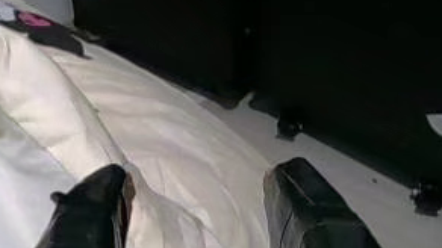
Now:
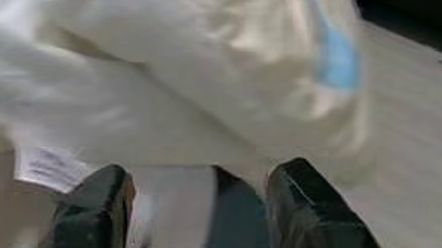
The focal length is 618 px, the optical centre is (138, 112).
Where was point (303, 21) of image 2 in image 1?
out of view
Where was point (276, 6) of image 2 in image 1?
out of view
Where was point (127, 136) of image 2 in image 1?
out of view
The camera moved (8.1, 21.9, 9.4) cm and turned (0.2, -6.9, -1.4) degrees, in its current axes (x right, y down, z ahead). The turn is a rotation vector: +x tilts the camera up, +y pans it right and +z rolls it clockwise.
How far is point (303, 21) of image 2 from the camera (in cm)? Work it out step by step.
Match in image 1: out of view, so can't triangulate
Estimated depth ~ 29.1 cm
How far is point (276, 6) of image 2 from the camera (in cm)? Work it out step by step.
Match in image 1: out of view, so can't triangulate
Estimated depth ~ 27.7 cm
